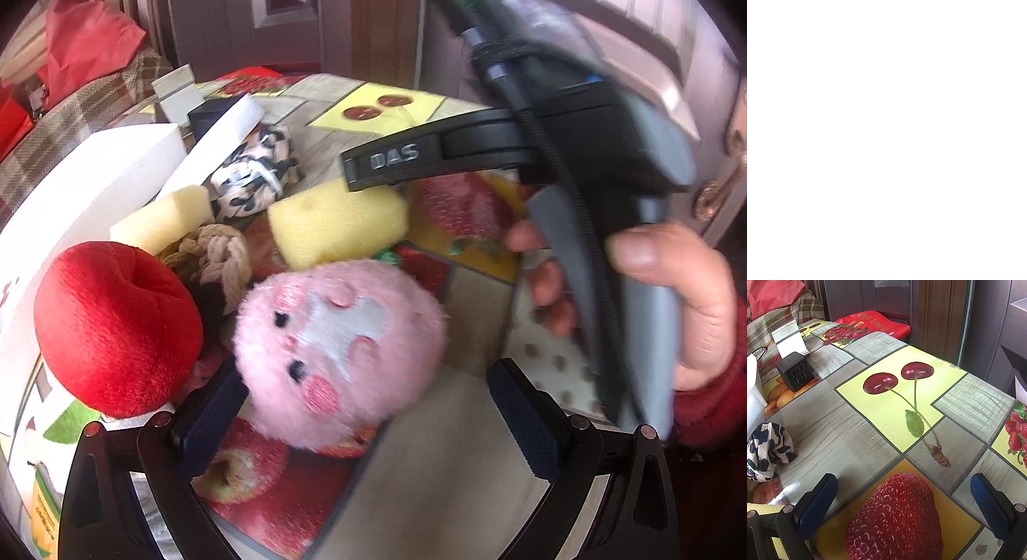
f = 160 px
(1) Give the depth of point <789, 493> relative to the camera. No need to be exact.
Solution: around 11 cm
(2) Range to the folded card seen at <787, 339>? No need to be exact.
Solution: around 24 cm
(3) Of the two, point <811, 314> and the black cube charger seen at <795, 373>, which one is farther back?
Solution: point <811, 314>
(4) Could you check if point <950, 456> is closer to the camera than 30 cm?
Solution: yes
